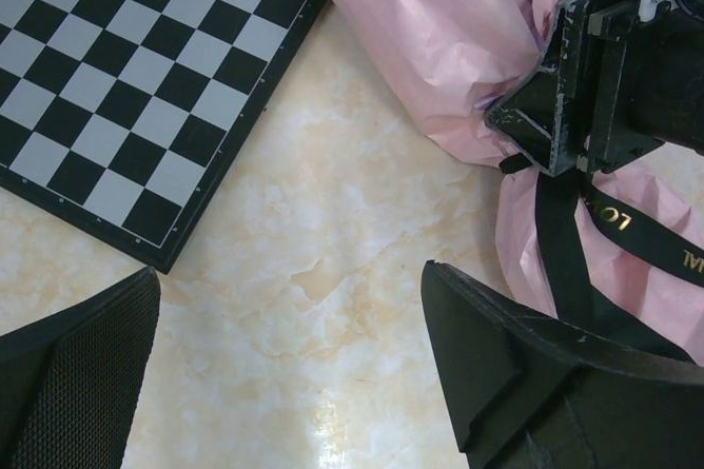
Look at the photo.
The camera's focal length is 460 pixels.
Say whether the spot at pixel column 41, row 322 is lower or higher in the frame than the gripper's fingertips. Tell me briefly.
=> The spot at pixel column 41, row 322 is lower in the frame.
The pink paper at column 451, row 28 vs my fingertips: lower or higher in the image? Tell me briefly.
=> In the image, the pink paper at column 451, row 28 appears higher than the fingertips.
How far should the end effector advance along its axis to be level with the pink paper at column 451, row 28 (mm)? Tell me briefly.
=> 201mm from the fingertips.
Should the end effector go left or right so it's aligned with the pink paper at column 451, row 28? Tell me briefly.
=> right
